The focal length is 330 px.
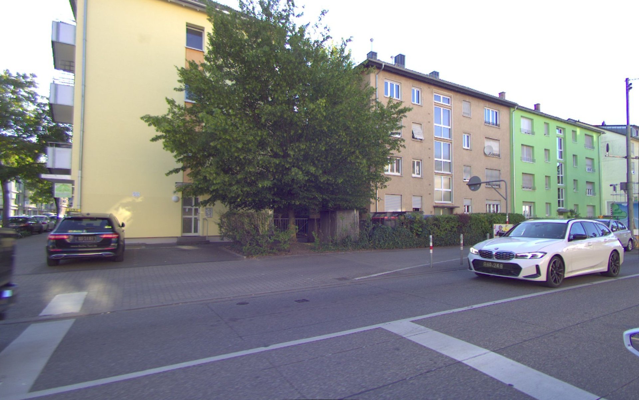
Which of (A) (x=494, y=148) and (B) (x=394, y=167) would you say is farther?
(A) (x=494, y=148)

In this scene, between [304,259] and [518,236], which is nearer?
[518,236]

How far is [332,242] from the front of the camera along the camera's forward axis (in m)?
13.2

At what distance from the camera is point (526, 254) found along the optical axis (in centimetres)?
719

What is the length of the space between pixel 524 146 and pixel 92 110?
119 ft

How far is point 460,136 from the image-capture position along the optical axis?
2828 centimetres

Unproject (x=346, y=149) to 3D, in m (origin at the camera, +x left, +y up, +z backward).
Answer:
(-0.95, 1.99, -12.86)

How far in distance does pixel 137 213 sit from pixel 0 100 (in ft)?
33.7

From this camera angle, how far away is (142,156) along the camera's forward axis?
16.0m

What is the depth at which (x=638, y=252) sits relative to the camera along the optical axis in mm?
13849

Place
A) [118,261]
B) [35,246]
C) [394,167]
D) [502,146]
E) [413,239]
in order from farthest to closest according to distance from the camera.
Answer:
[502,146]
[394,167]
[413,239]
[118,261]
[35,246]

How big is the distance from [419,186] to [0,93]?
2675cm

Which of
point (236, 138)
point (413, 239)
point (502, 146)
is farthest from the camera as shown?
point (502, 146)

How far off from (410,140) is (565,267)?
19.1 meters

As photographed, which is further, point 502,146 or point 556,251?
point 502,146

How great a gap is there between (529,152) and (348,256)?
1225 inches

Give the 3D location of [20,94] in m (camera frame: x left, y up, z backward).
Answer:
(19.23, 6.62, -20.93)

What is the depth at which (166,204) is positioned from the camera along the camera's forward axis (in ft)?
54.1

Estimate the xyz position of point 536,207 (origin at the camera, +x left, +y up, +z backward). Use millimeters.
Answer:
(-21998, -494, -33645)

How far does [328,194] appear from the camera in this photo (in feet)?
41.5

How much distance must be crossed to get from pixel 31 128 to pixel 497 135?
36364 millimetres

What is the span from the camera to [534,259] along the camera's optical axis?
7.06 metres

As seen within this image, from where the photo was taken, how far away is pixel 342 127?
1156 cm
